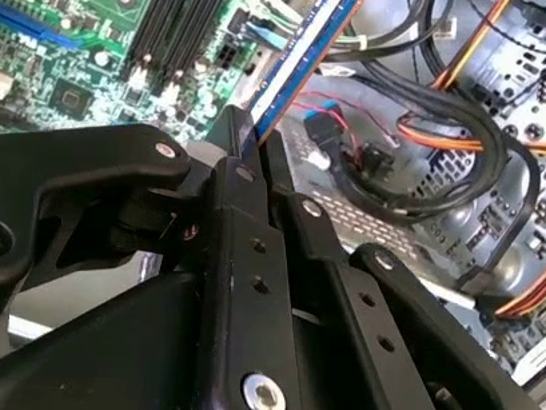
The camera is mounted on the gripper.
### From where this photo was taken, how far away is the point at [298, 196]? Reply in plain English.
Depth: 13 cm.

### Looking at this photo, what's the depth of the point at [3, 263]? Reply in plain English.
Roughly 7 cm from the viewpoint.

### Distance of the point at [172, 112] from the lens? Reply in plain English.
It's about 32 cm away.

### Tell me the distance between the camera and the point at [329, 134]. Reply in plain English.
That's 30 cm.

